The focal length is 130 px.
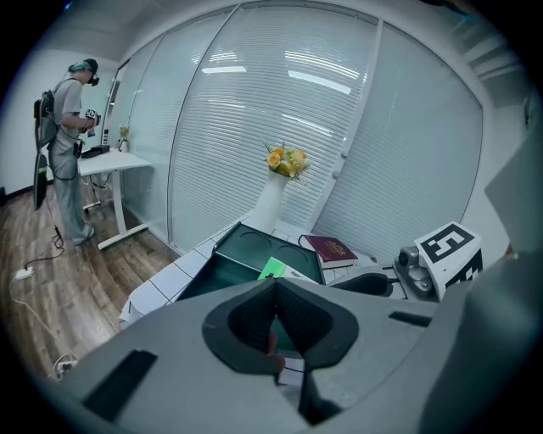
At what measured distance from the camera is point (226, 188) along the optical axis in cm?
75.1

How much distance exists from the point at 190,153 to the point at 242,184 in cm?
45.8

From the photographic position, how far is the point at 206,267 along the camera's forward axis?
220 mm

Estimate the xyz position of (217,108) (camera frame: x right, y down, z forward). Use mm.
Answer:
(-335, -664, 607)

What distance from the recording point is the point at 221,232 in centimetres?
40.1

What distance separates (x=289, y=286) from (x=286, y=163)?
0.36m

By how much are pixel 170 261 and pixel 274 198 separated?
125.3 centimetres

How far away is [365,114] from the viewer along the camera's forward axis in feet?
1.50

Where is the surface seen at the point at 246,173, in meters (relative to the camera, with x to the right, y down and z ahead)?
(-0.147, -0.245, 0.695)

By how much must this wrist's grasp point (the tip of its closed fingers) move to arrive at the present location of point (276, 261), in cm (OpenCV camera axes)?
(-0.3, 0.5, 5.1)

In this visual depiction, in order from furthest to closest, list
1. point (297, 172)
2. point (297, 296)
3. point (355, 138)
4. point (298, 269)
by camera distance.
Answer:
point (355, 138) → point (297, 172) → point (298, 269) → point (297, 296)

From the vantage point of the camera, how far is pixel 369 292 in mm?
142

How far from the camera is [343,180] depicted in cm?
59.0

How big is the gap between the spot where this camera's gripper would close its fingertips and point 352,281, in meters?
0.12

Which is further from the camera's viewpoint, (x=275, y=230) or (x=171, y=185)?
(x=171, y=185)

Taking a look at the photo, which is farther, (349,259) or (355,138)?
(355,138)

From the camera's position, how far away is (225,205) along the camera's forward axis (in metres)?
0.79

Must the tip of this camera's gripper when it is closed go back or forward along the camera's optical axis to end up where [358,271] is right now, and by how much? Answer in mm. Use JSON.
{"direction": "forward", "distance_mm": 52}

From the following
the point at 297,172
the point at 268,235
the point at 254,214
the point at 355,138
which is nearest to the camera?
the point at 268,235

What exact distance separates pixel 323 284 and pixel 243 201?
628 mm

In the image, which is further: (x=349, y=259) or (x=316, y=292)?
(x=349, y=259)

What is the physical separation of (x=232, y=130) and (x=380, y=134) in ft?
2.61

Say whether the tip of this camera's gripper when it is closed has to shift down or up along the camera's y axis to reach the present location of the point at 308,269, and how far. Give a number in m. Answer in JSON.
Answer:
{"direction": "down", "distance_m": 0.077}

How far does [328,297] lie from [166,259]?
4.805 ft

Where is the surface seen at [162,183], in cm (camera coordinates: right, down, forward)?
(-93.3, -28.1, 87.2)

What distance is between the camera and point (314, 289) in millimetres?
79

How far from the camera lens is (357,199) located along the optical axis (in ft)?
1.97
